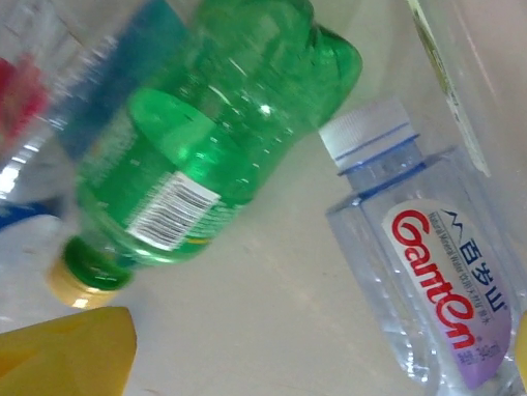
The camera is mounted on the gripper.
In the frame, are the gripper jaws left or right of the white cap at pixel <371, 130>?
left
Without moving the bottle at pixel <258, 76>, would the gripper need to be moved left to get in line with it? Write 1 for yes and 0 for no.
1
